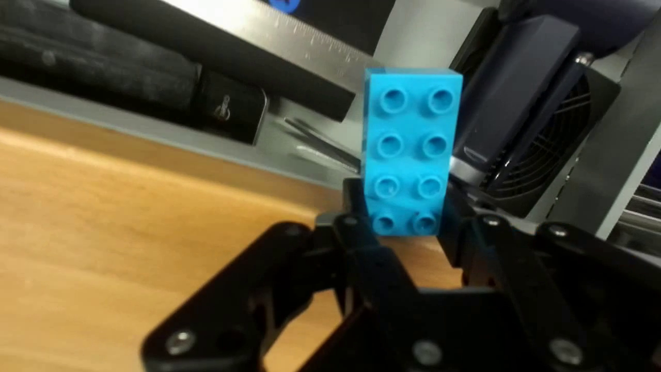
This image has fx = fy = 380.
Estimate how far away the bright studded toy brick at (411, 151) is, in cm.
14.7
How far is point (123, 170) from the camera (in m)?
0.17
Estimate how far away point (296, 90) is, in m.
0.28
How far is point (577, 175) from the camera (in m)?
0.31
